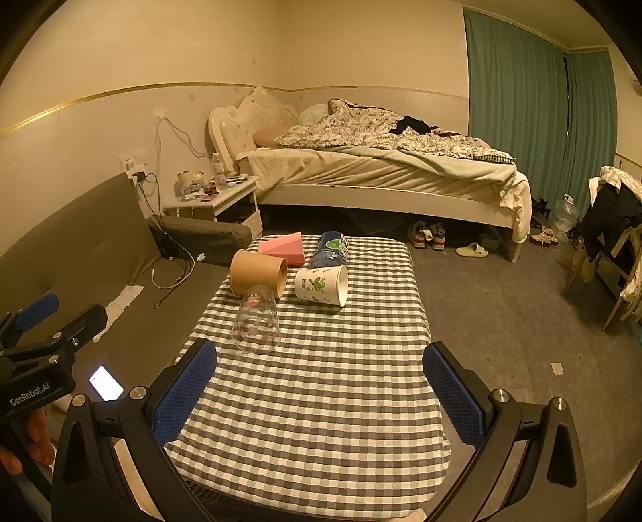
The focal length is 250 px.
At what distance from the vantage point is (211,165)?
1.465 metres

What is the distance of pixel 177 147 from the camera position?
113.4 cm

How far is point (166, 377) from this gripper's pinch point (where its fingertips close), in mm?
82

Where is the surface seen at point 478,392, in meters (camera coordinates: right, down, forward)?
(0.055, 0.043, 0.066)

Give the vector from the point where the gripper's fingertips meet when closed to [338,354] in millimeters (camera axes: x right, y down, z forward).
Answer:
(24, 88, 218)

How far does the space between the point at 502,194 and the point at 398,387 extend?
4.623ft

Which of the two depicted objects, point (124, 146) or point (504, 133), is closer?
point (124, 146)

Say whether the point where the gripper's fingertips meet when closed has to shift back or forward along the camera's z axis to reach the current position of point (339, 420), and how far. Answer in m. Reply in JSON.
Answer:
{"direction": "forward", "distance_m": 0.134}

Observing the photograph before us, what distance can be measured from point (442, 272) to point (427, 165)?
0.616m

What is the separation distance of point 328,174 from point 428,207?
2.053 ft

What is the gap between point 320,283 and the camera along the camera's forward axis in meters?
0.401

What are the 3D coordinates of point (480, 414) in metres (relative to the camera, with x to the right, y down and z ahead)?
(0.051, 0.047, 0.058)

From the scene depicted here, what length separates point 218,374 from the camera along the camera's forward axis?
0.318 m

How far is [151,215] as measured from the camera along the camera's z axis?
1024 millimetres

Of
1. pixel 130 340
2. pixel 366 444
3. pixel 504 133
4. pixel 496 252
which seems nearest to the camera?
pixel 366 444

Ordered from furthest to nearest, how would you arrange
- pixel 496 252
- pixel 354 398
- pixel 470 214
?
pixel 496 252, pixel 470 214, pixel 354 398

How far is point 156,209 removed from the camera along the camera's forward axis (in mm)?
1087

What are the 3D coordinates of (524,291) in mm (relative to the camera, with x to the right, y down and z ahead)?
(1217, 131, 1113)

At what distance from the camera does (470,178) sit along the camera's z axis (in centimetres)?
114.5

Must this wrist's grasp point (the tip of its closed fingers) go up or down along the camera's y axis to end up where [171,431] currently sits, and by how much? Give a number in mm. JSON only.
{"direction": "down", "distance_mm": 21}

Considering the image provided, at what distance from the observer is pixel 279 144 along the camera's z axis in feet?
5.005

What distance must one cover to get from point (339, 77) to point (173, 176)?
7.055 ft

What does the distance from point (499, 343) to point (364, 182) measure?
1126 millimetres

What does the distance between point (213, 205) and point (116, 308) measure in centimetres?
64.5

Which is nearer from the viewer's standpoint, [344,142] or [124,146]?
[124,146]

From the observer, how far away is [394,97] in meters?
2.146
